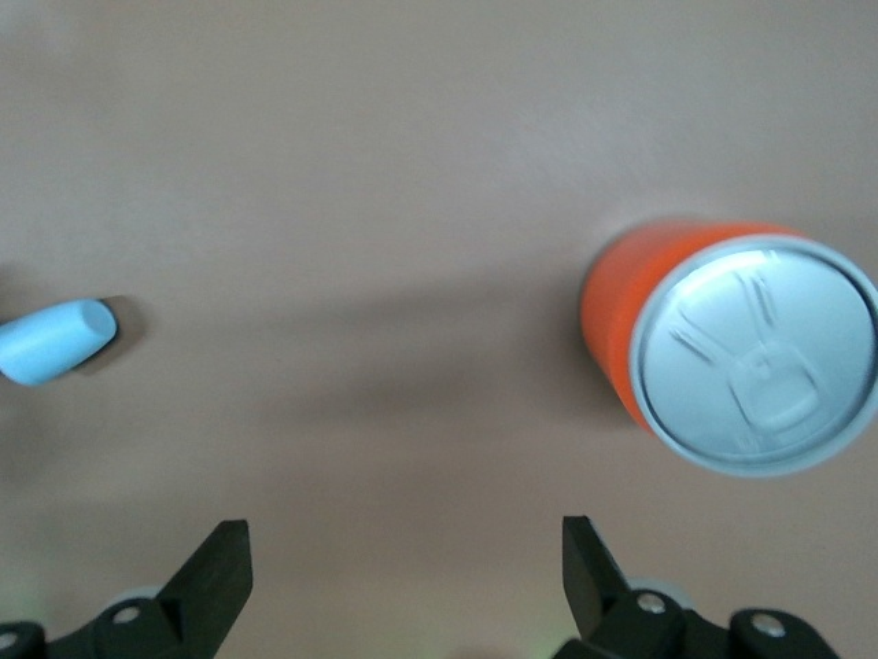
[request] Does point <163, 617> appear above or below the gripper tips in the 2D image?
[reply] below
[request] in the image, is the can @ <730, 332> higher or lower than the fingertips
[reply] higher
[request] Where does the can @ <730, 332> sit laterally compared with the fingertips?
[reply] right: 20.6 centimeters
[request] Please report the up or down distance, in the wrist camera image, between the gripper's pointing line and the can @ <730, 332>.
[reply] up: 3.7 centimeters
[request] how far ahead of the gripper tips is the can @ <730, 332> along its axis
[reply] 19.4 centimeters
